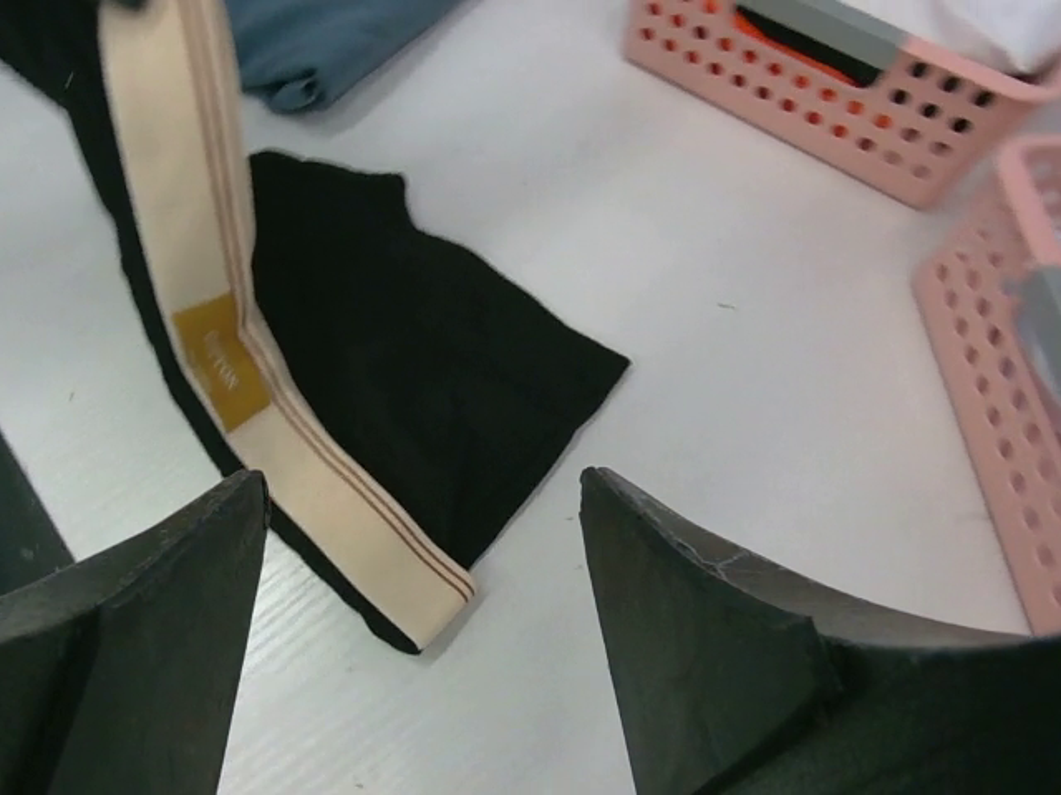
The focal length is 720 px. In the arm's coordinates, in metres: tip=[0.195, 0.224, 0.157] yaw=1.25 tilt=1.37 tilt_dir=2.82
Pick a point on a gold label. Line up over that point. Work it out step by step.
Gold label: at (218, 356)
Going straight down, the gripper lands at: (423, 611)
Gap right in the picture ≈ -0.078 m
Gap up in the picture ≈ 0.086 m
Picture right, in the arm's axes = (cos(yaw), sin(yaw)) = (cos(1.25), sin(1.25)) = (0.315, 0.949)
Picture up, in the arm's axes = (-sin(yaw), cos(yaw)) = (-0.949, 0.315)
Move = gap right × picture right + gap up × picture up = -0.078 × (0.315, 0.949) + 0.086 × (-0.949, 0.315) = (-0.106, -0.047) m
Goal = tip + move = (0.195, 0.224) + (-0.106, -0.047) = (0.089, 0.177) m
Length of the move = √((-0.106)² + (-0.047)²) = 0.116 m
Lined up to begin with (within 0.02 m)? 0.116 ≥ 0.02, so no
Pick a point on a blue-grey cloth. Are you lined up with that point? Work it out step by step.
Blue-grey cloth: at (310, 42)
Going straight down, the gripper lands at: (423, 611)
Gap right in the picture ≈ -0.063 m
Gap up in the picture ≈ 0.297 m
Picture right, in the arm's axes = (cos(yaw), sin(yaw)) = (cos(1.25), sin(1.25)) = (0.315, 0.949)
Picture up, in the arm's axes = (-sin(yaw), cos(yaw)) = (-0.949, 0.315)
Move = gap right × picture right + gap up × picture up = -0.063 × (0.315, 0.949) + 0.297 × (-0.949, 0.315) = (-0.302, 0.034) m
Goal = tip + move = (0.195, 0.224) + (-0.302, 0.034) = (-0.107, 0.258) m
Length of the move = √((-0.302)² + 0.034²) = 0.304 m
Lined up (within 0.02 m)? 0.304 ≥ 0.02, so no
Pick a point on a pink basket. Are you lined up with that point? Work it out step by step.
Pink basket: at (902, 131)
Going straight down, the gripper lands at: (423, 611)
Gap right in the picture ≈ 0.233 m
Gap up in the picture ≈ 0.224 m
Picture right, in the arm's axes = (cos(yaw), sin(yaw)) = (cos(1.25), sin(1.25)) = (0.315, 0.949)
Picture up, in the arm's axes = (-sin(yaw), cos(yaw)) = (-0.949, 0.315)
Move = gap right × picture right + gap up × picture up = 0.233 × (0.315, 0.949) + 0.224 × (-0.949, 0.315) = (-0.139, 0.292) m
Goal = tip + move = (0.195, 0.224) + (-0.139, 0.292) = (0.056, 0.516) m
Length of the move = √((-0.139)² + 0.292²) = 0.323 m
Lined up (within 0.02 m)? 0.323 ≥ 0.02, so no
